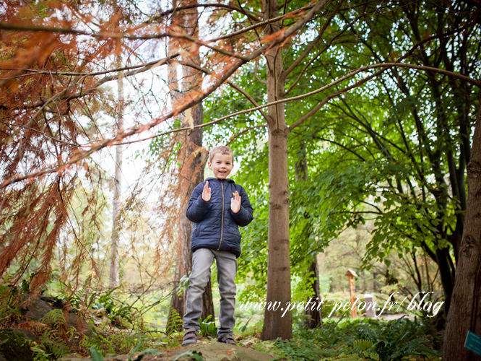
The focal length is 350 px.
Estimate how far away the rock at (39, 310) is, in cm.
360.4
